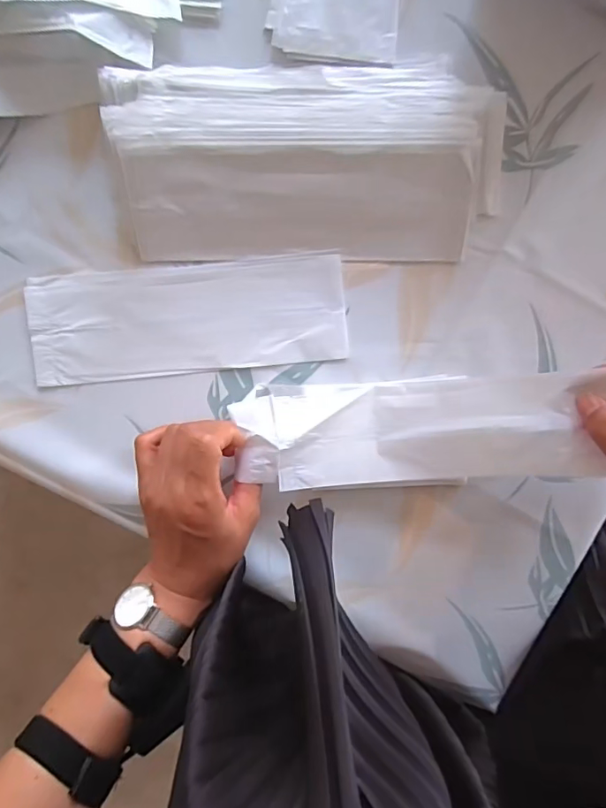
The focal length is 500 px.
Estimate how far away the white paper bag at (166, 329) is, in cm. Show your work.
Edges: (28, 331), (344, 301)
Physical size ≈ 25.3 cm
Size in the image = √((344 − 28)² + (331 − 301)²) = 317 px
Depth = focal length × physical size ÷ size in the image = 500 × 25.3 ÷ 317 = 39.9 cm
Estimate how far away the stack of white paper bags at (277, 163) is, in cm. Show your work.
Edges: (115, 160), (501, 160)
Physical size ≈ 29.3 cm
Size in the image = 501 − 115 = 386 px
Depth = focal length × physical size ÷ size in the image = 500 × 29.3 ÷ 386 = 38.0 cm
